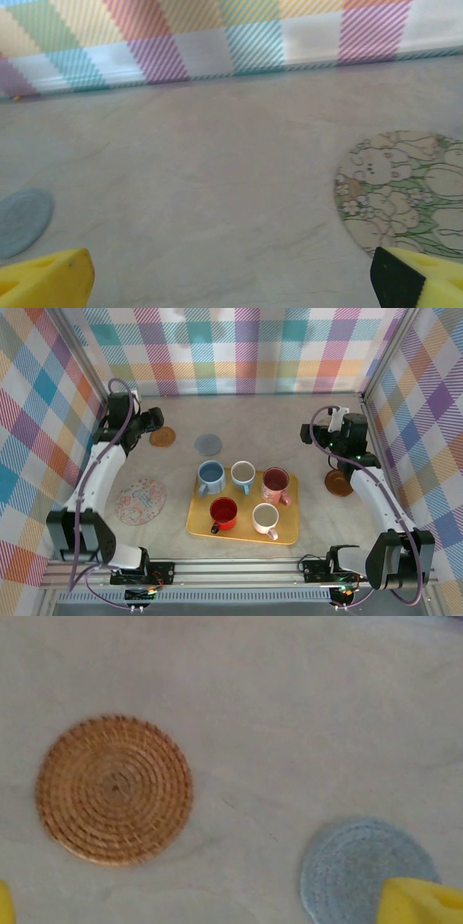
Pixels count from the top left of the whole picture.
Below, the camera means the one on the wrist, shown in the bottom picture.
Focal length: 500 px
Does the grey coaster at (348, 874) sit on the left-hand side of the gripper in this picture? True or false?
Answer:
false
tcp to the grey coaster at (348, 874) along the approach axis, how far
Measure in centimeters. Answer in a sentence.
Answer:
The forward distance from the fingertips along the gripper's pointing direction to the grey coaster at (348, 874) is 19.6 cm.
